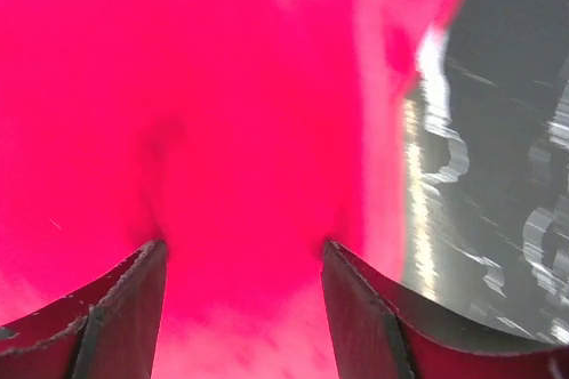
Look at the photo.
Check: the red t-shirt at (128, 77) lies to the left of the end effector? yep
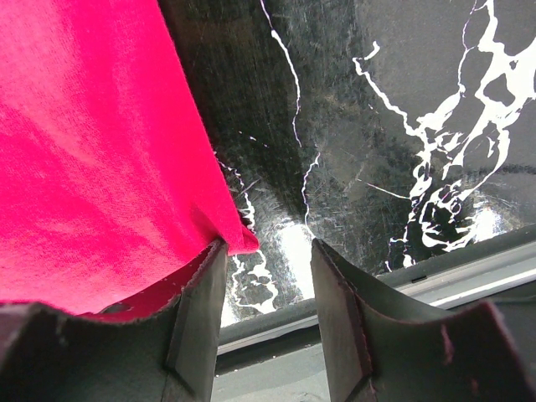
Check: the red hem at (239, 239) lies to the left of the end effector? yep
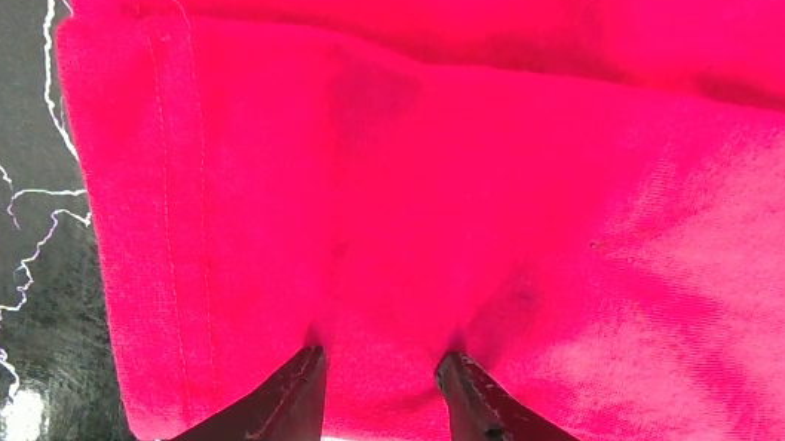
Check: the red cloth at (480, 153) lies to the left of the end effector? nope
